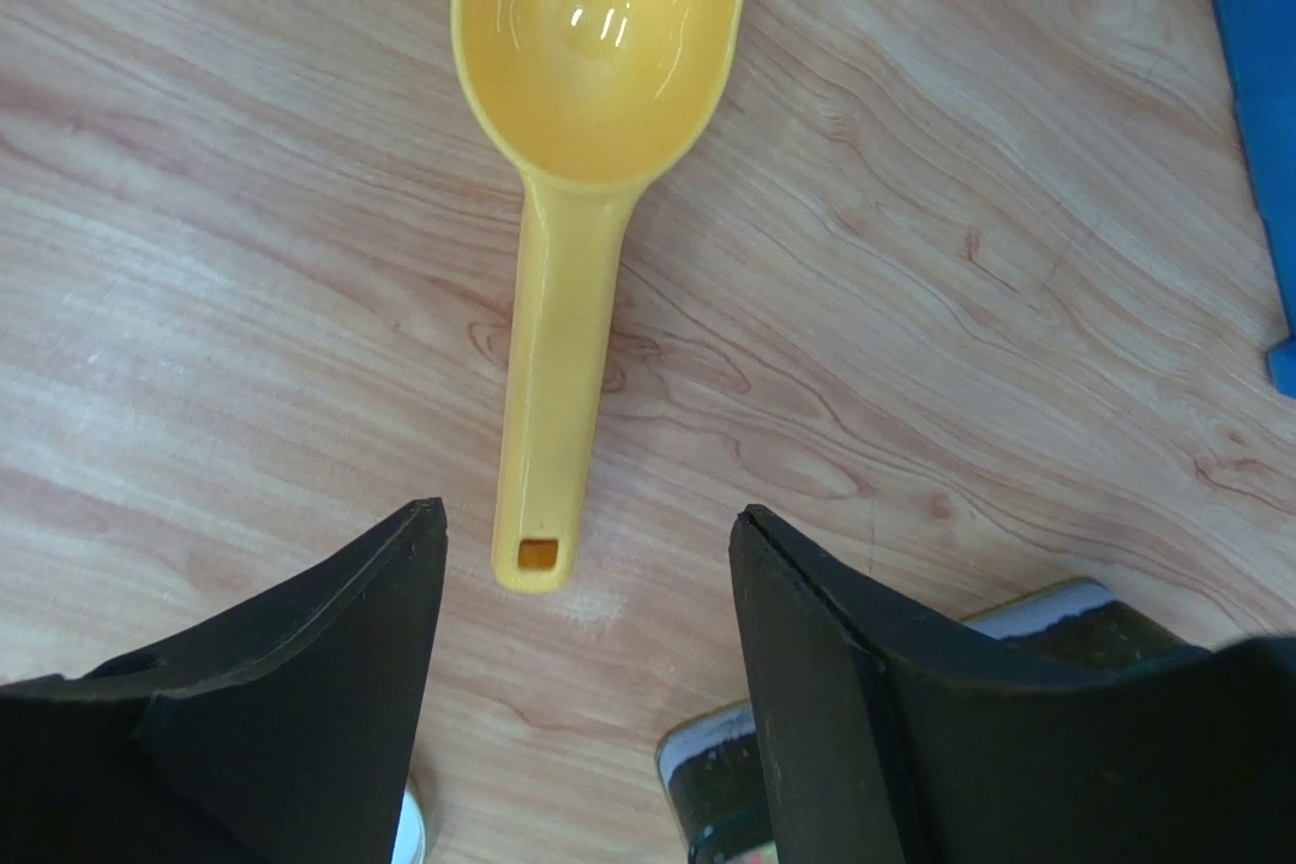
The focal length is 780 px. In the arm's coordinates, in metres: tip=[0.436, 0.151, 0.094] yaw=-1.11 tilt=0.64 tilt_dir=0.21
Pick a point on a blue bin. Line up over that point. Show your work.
Blue bin: at (1293, 40)
Going straight down, the gripper lands at: (553, 450)
Offset right in the picture ~ 0.196 m
Offset up in the picture ~ 0.097 m
Picture right, in the arm's axes = (cos(yaw), sin(yaw)) = (cos(-1.11), sin(-1.11)) = (0.445, -0.896)
Picture up, in the arm's axes = (-sin(yaw), cos(yaw)) = (0.896, 0.445)
Move = offset right * picture right + offset up * picture up = 0.196 * (0.445, -0.896) + 0.097 * (0.896, 0.445) = (0.174, -0.132) m
Target = tip + move = (0.436, 0.151) + (0.174, -0.132) = (0.610, 0.019) m
Length of the move = sqrt(0.174**2 + (-0.132)**2) = 0.218 m
Lined up before moving (within 0.02 m)? 0.218 >= 0.02, so no
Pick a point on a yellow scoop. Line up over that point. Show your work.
Yellow scoop: at (593, 76)
Going straight down, the gripper lands at: (553, 450)
Offset right in the picture ~ 0.012 m
Offset up in the picture ~ 0.087 m
Picture right, in the arm's axes = (cos(yaw), sin(yaw)) = (cos(-1.11), sin(-1.11)) = (0.445, -0.896)
Picture up, in the arm's axes = (-sin(yaw), cos(yaw)) = (0.896, 0.445)
Move = offset right * picture right + offset up * picture up = 0.012 * (0.445, -0.896) + 0.087 * (0.896, 0.445) = (0.083, 0.028) m
Target = tip + move = (0.436, 0.151) + (0.083, 0.028) = (0.519, 0.179) m
Length of the move = sqrt(0.083**2 + 0.028**2) = 0.088 m
Lined up before moving (within 0.02 m)? 0.088 >= 0.02, so no
